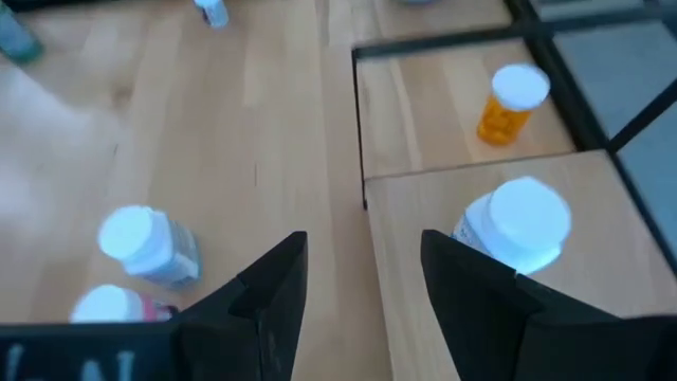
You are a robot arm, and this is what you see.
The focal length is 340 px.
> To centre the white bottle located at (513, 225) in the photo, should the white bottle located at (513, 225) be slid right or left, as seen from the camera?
left
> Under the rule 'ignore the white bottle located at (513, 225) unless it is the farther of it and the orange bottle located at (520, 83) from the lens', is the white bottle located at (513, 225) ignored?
yes
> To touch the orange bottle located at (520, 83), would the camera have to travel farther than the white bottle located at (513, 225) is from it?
yes
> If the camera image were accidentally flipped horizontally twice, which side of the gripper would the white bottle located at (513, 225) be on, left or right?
right
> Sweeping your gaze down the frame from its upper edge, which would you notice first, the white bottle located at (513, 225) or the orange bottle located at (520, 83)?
the orange bottle
